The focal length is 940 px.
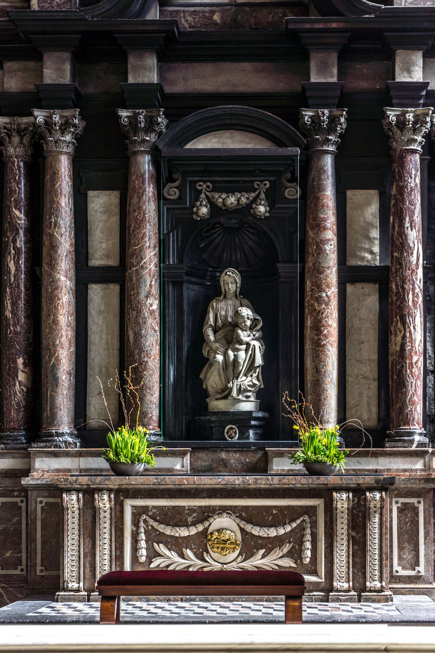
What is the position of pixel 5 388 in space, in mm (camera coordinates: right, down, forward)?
(-2381, 701, 10594)

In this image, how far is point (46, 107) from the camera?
10602 mm

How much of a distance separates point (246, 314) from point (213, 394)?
979 mm

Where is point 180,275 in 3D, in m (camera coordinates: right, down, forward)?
(-0.41, -0.58, 10.66)

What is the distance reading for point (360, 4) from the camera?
10.4 m

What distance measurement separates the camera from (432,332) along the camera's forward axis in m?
10.7

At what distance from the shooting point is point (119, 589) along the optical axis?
6.98m

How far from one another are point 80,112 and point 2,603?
556 centimetres

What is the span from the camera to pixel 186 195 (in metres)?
10.8

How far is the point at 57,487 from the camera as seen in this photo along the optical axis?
390 inches

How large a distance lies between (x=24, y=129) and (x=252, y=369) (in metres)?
3.76

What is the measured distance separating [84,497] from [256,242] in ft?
12.5

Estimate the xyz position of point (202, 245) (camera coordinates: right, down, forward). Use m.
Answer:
(-0.17, -0.95, 11.08)

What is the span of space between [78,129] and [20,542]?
463 centimetres

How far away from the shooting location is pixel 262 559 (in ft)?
28.9

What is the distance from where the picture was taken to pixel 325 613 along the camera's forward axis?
8.11 m

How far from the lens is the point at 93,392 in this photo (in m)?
10.7

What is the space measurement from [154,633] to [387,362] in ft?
23.1
